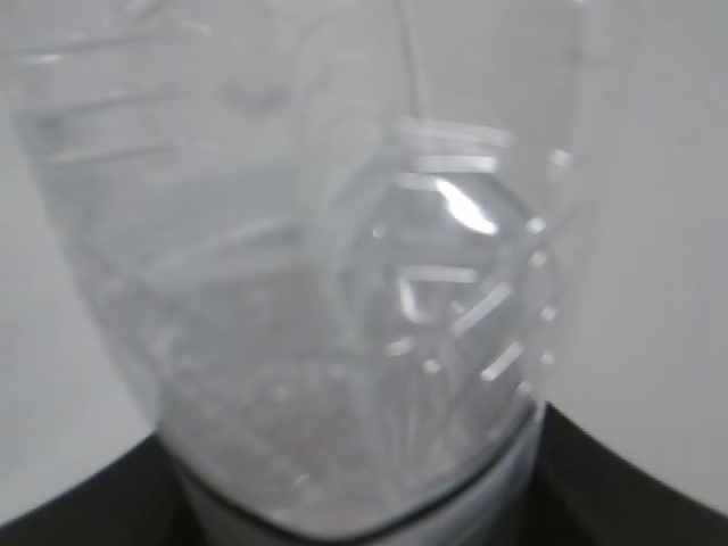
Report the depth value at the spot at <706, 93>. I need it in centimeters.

about 33.1 cm

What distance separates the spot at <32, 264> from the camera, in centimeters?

about 29.2 cm

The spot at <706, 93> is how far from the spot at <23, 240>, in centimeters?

about 38.8 cm

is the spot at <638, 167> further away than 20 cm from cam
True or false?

true

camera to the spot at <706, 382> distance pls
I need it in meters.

about 0.256 m

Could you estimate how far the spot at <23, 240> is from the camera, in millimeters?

about 288 mm

